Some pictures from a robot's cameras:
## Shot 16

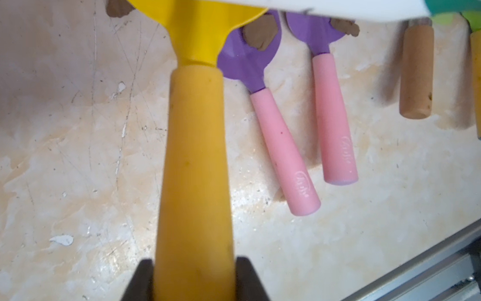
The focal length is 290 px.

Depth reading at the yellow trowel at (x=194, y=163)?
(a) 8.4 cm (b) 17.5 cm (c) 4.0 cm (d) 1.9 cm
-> a
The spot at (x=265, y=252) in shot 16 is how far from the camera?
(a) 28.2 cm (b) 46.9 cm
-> a
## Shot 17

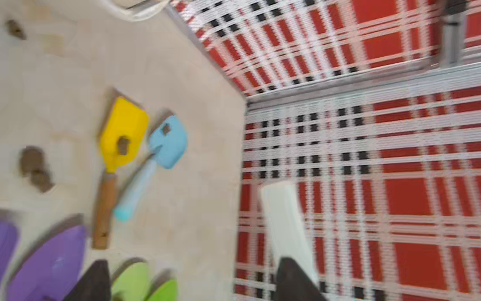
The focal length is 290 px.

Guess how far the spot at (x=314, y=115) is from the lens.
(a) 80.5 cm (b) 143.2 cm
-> a
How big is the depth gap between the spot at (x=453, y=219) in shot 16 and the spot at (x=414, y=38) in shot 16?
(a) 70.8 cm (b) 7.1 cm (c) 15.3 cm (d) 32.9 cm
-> b
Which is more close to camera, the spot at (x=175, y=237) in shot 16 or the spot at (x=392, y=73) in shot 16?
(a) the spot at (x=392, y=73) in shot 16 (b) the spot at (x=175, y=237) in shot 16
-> b
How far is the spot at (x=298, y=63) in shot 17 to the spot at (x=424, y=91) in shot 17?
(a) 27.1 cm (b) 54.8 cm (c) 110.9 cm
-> a
